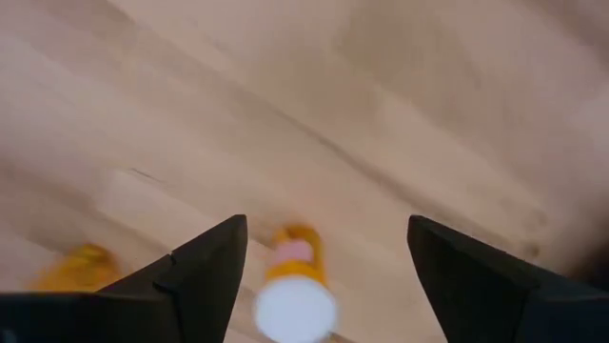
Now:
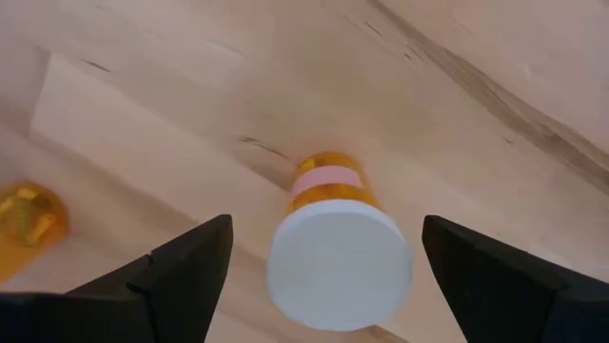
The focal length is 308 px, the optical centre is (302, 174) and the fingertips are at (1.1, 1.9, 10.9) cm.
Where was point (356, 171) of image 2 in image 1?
[312, 245]
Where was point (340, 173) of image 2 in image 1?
[302, 249]
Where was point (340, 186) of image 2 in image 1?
[300, 261]
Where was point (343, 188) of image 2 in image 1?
[302, 263]
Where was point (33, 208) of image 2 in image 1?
[94, 261]
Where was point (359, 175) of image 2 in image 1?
[313, 249]
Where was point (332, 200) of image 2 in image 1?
[293, 274]
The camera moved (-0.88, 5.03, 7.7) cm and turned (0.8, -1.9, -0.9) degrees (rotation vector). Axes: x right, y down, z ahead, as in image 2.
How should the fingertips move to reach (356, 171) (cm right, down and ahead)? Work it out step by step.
In image 1: (312, 245)
Lens distortion: small
With the camera's turn undone = (312, 245) rotated by (-0.8, 1.9, 0.9) degrees = (321, 250)
Disparity in y = 250 - 171 = 79 px
Pixels from centre = 250 - 174 = 76 px
Depth = (focal length * move down - pixels from centre * move ahead) / disparity = (308 * 5.03 - 76 * 7.7) / 79 = (1549.24 - 585.2) / 79 = 964.04 / 79 = 12.2 cm
Right of the camera = (x - centre x) * depth / focal length = (356 - 302) * 12.2 / 308 = 2.1 cm
Down from the camera = (y - centre y) * depth / focal length = (171 - 174) * 12.2 / 308 = -0.1 cm
Offset = (right, down, depth) - fingertips = (2.1, -0.1, 12.2) - (1.1, 1.9, 10.9) = (1.0, -2.0, 1.3) cm
Between the fingers? no
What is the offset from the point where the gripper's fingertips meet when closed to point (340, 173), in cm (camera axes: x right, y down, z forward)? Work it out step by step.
In image 1: (302, 249)
Lens distortion: small
With the camera's turn undone = (302, 249) rotated by (-0.8, 1.9, 0.9) degrees = (311, 254)
Disparity in y = 254 - 173 = 81 px
Pixels from centre = 254 - 174 = 80 px
Depth = (focal length * move down - pixels from centre * move ahead) / disparity = (308 * 5.03 - 80 * 7.7) / 81 = (1549.24 - 616) / 81 = 933.24 / 81 = 11.5 cm
Right of the camera = (x - centre x) * depth / focal length = (340 - 302) * 11.5 / 308 = 1.4 cm
Down from the camera = (y - centre y) * depth / focal length = (173 - 174) * 11.5 / 308 = 0.0 cm
Offset = (right, down, depth) - fingertips = (1.4, 0.0, 11.5) - (1.1, 1.9, 10.9) = (0.3, -1.9, 0.6) cm
Between the fingers? maybe
